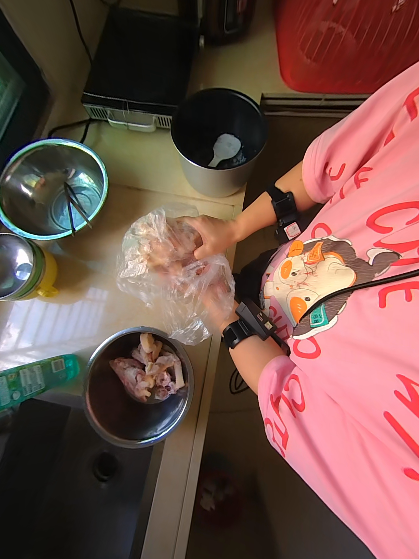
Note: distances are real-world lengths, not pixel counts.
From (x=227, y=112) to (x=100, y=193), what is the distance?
0.400 metres

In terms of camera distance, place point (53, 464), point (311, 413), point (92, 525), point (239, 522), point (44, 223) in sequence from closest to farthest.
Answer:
1. point (311, 413)
2. point (44, 223)
3. point (53, 464)
4. point (92, 525)
5. point (239, 522)

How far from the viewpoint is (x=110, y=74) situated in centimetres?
57.7

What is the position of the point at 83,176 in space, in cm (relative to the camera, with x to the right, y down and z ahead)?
(-33.8, -27.5, 50.6)

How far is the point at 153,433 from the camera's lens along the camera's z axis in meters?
0.373

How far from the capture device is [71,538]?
0.581m

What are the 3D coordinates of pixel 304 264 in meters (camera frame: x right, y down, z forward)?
(0.142, -0.023, 0.281)

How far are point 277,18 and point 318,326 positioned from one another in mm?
940

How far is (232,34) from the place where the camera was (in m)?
0.586

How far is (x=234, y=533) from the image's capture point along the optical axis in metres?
0.835

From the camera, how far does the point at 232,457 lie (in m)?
1.014

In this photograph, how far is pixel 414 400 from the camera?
13.6 cm

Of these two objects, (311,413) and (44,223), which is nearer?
(311,413)

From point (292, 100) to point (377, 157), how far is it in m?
0.614

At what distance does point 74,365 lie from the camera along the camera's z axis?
17.63 inches

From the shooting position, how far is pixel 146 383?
0.375 meters

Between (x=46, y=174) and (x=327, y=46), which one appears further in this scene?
(x=327, y=46)

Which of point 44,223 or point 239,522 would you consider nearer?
point 44,223

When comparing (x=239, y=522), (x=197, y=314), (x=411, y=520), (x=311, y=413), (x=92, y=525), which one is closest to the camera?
(x=411, y=520)

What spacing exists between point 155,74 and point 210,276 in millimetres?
698

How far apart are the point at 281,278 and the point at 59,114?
2.531 feet

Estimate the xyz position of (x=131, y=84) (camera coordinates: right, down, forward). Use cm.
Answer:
(-25.0, -62.3, 60.2)

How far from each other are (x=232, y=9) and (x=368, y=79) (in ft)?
1.457
